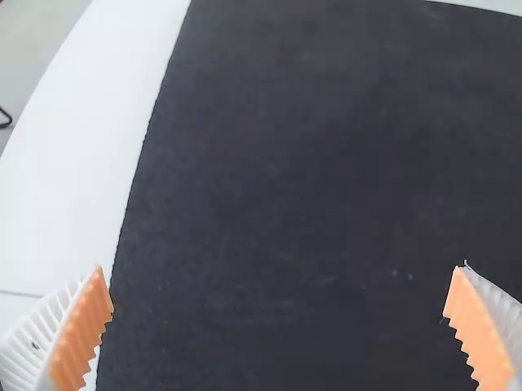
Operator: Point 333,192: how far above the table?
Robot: Its height is 0 mm.
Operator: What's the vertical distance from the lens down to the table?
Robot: The camera is at 391 mm.
